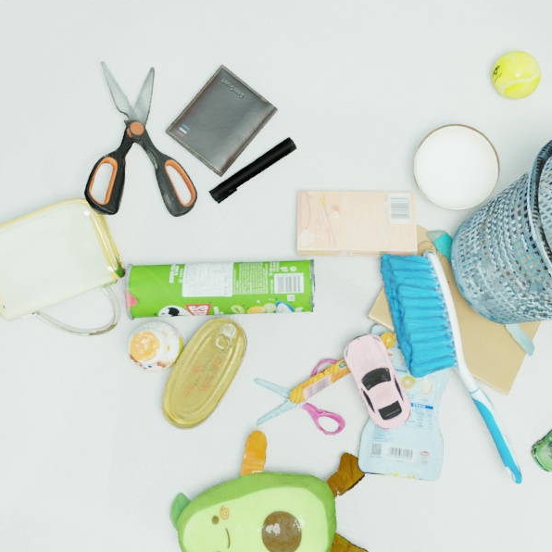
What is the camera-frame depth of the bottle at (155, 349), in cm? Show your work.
Edge pixels: (128, 346), (183, 346)
True size across the line of sight ≈ 6.8 cm
Size in pixels = 183 - 128 = 55 px
Focal length ≈ 850 px
Depth = focal length · true size / size in pixels = 850 · 6.8 / 55 = 105.1 cm
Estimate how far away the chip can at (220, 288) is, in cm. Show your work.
Edge pixels: (125, 292), (314, 285)
True size across the line of sight ≈ 24.1 cm
Size in pixels = √((314 - 125)² + (292 - 285)²) = 189 px
Depth = focal length · true size / size in pixels = 850 · 24.1 / 189 = 108.4 cm
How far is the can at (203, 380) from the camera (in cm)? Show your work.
Edge pixels: (232, 319), (175, 426)
True size across the line of sight ≈ 15.4 cm
Size in pixels = √((232 - 175)² + (426 - 319)²) = 121 px
Depth = focal length · true size / size in pixels = 850 · 15.4 / 121 = 108.2 cm
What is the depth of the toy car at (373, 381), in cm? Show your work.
Edge pixels: (358, 336), (397, 427)
True size across the line of sight ≈ 12.2 cm
Size in pixels = √((397 - 358)² + (427 - 336)²) = 99 px
Depth = focal length · true size / size in pixels = 850 · 12.2 / 99 = 104.7 cm
